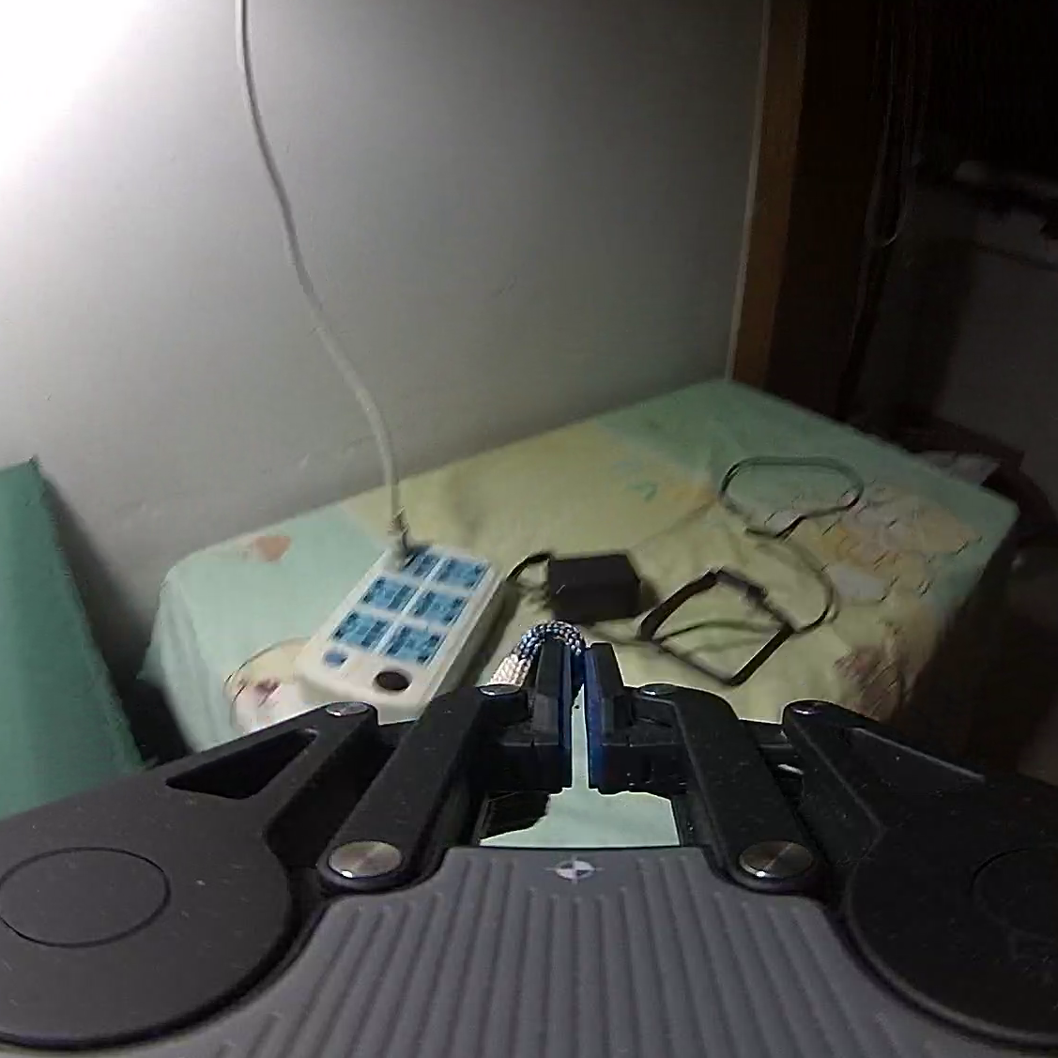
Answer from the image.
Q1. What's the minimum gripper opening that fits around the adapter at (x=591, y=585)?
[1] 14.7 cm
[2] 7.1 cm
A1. [2]

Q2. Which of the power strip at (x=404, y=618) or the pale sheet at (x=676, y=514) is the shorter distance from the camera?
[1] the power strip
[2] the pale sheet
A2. [1]

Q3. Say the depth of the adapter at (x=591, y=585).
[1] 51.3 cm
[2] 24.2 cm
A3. [1]

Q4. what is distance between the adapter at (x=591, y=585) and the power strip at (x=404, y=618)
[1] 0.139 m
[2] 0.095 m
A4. [1]

